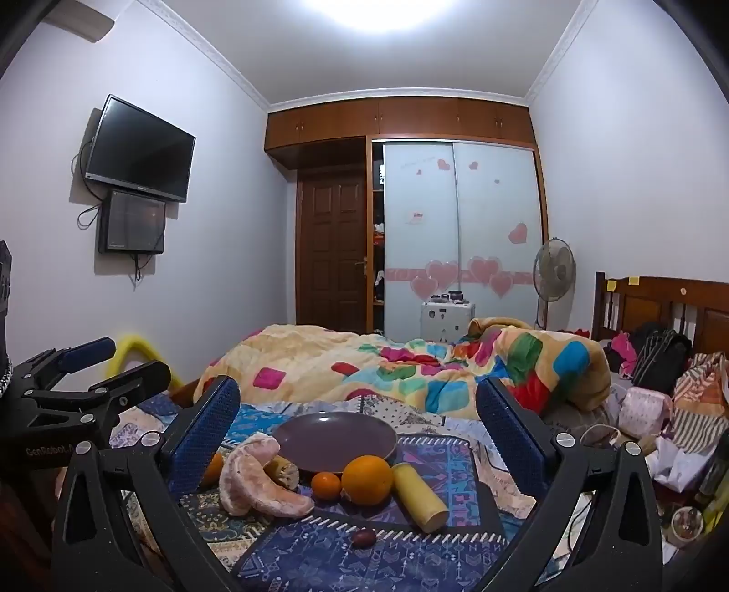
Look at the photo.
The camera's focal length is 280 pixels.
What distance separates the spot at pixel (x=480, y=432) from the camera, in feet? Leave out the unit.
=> 1.8
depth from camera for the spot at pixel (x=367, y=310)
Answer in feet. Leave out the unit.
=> 7.6
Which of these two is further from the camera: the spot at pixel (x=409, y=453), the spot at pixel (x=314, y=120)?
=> spot at pixel (x=314, y=120)
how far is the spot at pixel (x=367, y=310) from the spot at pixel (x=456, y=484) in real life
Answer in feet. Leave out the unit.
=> 6.6
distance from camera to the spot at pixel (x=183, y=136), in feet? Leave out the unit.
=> 4.0
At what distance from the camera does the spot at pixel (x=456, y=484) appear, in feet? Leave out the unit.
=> 1.0
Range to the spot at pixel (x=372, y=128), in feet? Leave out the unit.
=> 7.1
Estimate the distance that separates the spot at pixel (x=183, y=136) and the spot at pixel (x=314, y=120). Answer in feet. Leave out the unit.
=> 4.6
